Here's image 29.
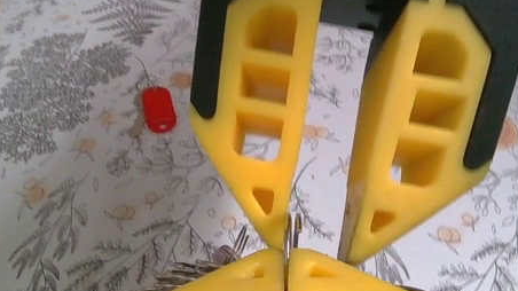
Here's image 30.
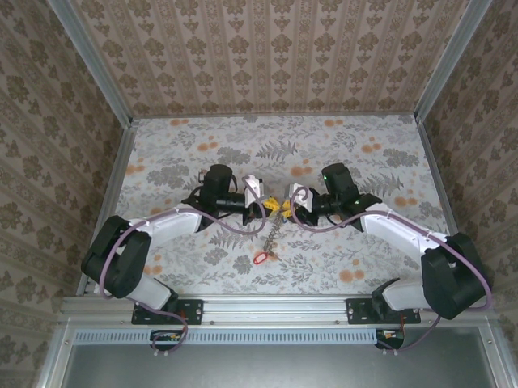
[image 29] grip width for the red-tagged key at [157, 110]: 2.3 centimeters
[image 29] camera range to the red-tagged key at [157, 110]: 33.9 centimeters
